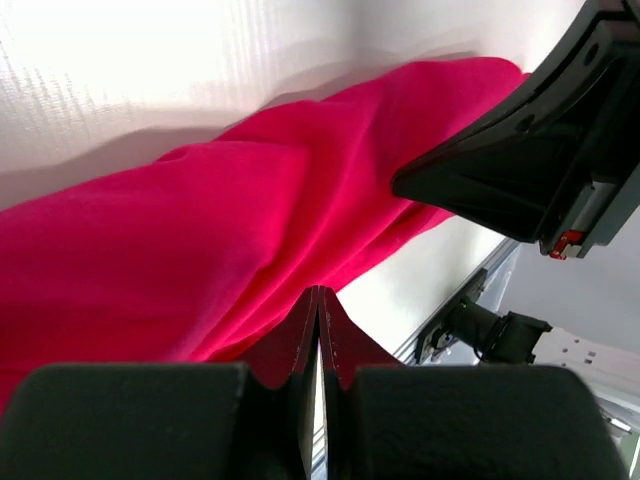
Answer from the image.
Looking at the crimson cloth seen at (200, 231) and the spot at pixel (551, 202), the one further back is the spot at pixel (551, 202).
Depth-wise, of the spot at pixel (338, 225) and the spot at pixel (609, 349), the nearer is the spot at pixel (338, 225).
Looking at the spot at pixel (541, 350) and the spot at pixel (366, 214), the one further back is the spot at pixel (541, 350).
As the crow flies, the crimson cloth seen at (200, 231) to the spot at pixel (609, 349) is 20.0 in.
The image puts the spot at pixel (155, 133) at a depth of 5.9 in.
